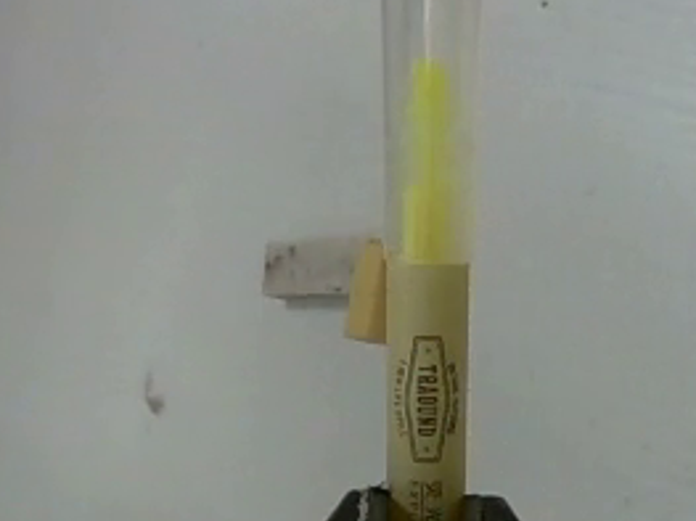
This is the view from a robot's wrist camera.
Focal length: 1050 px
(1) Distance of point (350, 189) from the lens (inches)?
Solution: About 15.4 inches.
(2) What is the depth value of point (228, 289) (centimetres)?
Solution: 43.3 centimetres.
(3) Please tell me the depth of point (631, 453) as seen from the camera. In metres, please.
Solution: 0.288 metres from the camera.
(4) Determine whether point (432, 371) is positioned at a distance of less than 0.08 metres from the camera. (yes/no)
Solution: No.
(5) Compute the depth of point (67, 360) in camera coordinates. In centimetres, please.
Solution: I'd say 51.1 centimetres.
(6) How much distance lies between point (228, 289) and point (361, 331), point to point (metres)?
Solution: 0.104 metres or so.
